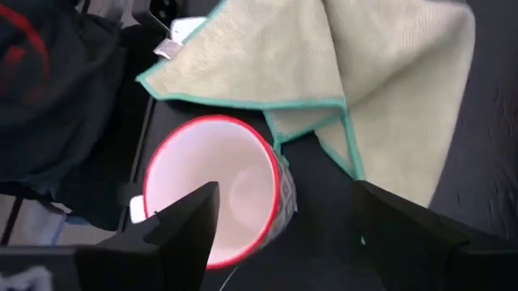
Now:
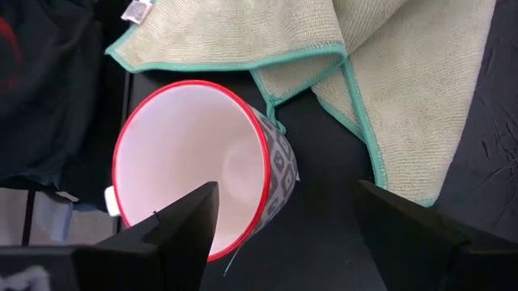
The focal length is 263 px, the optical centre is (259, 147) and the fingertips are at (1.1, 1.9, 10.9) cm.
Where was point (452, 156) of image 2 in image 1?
[430, 199]
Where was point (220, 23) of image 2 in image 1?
[242, 69]
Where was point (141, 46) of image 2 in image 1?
[169, 78]
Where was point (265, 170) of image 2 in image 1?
[276, 194]
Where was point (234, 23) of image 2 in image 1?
[254, 70]
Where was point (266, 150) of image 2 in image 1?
[278, 179]
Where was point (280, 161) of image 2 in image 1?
[286, 189]
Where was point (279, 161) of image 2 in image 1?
[285, 189]
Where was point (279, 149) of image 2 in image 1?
[286, 179]
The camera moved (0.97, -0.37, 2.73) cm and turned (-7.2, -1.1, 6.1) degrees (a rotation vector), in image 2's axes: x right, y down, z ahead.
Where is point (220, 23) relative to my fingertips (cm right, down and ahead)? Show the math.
Match in image 1: (242, 69)
Lens distortion: small
Corrected for the turn = (242, 69) rotated by (7.2, 1.1, -6.1) degrees = (236, 34)
Disparity in x = 236 − 220 = 16 px
Pixels from centre = 236 − 259 = -23 px
Depth = (focal length × move right − pixels from centre × move ahead) ÷ disparity = (263 × 0.97 − (-23) × 2.73) ÷ 16 = (255.11 − (-62.79)) ÷ 16 = 317.9 ÷ 16 = 19.9 cm
Right of the camera = (x − centre x) × depth ÷ focal length = (220 − 259) × 19.9 ÷ 263 = -3.0 cm
Down from the camera = (y − centre y) × depth ÷ focal length = (23 − 147) × 19.9 ÷ 263 = -9.4 cm
From the fingertips = (right, down, depth) − fingertips = (-3.0, -9.4, 19.9) − (1.1, 1.9, 10.9) = (-4.1, -11.3, 9.0) cm
If I closed now, would that point be between the fingertips? no
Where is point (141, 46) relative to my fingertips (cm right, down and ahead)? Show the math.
Match in image 1: (169, 78)
Lens distortion: small
Corrected for the turn = (169, 78) rotated by (7.2, 1.1, -6.1) degrees = (162, 52)
Disparity in x = 162 − 141 = 21 px
Pixels from centre = 162 − 259 = -97 px
Depth = (focal length × move right − pixels from centre × move ahead) ÷ disparity = (263 × 0.97 − (-97) × 2.73) ÷ 21 = (255.11 − (-264.81)) ÷ 21 = 519.92 ÷ 21 = 24.8 cm
Right of the camera ≈ -11.3 cm
Down from the camera ≈ -9.6 cm
From the fingertips = (right, down, depth) − fingertips = (-11.3, -9.6, 24.8) − (1.1, 1.9, 10.9) = (-12.4, -11.5, 13.9) cm
If I closed now, would that point be between the fingertips? no
